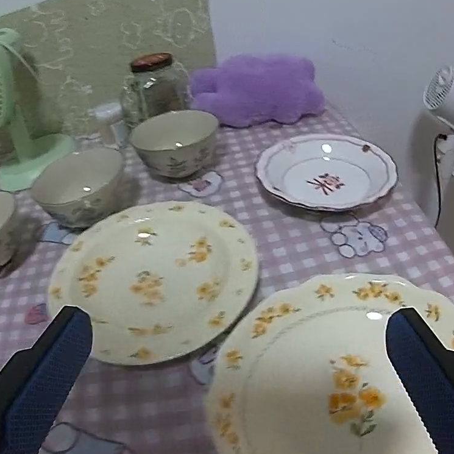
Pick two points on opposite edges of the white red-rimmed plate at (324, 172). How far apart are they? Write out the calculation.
True span ≈ 17.4 cm
Edges: (256, 172), (397, 172)
Apparent span = 397 − 256 = 141 px
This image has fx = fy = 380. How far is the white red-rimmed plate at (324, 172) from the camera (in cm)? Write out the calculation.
Distance from the camera = focal length × true span ÷ apparent span = 380 × 17.4 ÷ 141 = 46.9 cm
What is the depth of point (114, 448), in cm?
23.1
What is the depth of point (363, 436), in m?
0.22
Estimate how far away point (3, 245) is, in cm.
36.3
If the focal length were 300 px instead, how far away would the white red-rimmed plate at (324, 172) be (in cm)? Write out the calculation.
Distance from the camera = focal length × true span ÷ apparent span = 300 × 17.4 ÷ 141 = 37.0 cm
